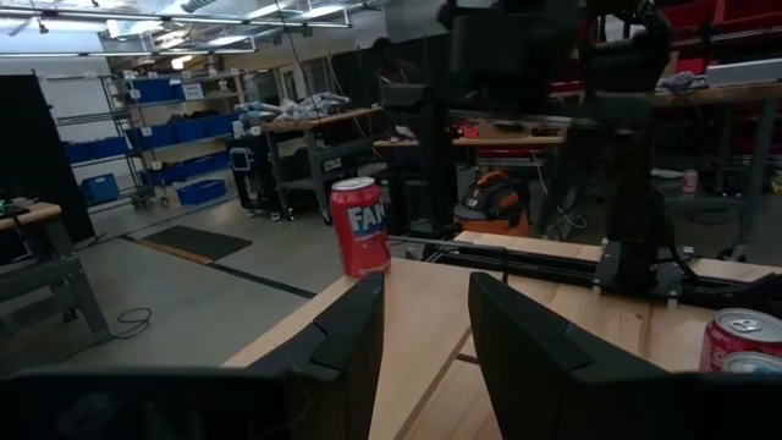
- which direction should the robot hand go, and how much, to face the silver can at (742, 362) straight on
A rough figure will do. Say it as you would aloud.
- Right twenty-seven centimetres, down sixteen centimetres.
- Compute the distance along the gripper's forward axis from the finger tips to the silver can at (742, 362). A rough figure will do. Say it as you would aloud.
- Sixteen centimetres.
